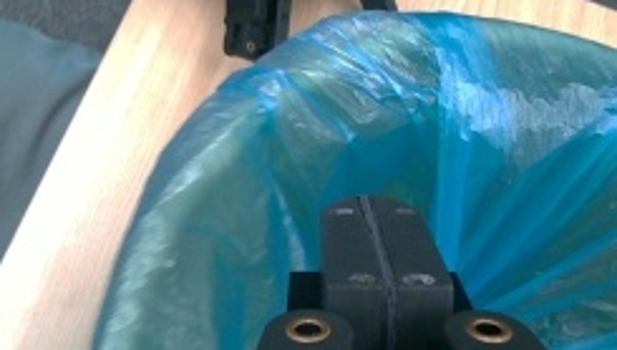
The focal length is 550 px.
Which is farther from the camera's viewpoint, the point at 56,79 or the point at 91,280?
the point at 56,79

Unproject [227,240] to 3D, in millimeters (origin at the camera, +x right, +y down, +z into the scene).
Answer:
(-20, 16, 134)

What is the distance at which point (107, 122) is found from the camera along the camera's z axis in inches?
13.35

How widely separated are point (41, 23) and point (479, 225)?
45.00 inches

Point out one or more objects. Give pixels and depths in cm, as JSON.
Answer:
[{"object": "liner", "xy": [567, 185], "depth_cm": 16.8}]

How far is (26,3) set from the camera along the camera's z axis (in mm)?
1119

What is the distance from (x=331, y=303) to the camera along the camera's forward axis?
0.267 ft

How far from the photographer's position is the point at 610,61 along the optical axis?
0.516 ft

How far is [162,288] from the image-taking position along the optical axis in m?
0.119

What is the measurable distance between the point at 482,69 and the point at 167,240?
95 millimetres

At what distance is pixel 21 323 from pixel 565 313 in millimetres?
261

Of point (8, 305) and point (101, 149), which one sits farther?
point (101, 149)

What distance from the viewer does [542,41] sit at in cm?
15.4

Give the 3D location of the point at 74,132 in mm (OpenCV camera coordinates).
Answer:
(-140, -25, 333)

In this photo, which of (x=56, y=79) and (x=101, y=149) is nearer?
(x=101, y=149)

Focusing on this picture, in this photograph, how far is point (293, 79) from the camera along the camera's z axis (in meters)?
0.137

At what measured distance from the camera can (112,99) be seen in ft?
1.134

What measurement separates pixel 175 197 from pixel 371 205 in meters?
0.044
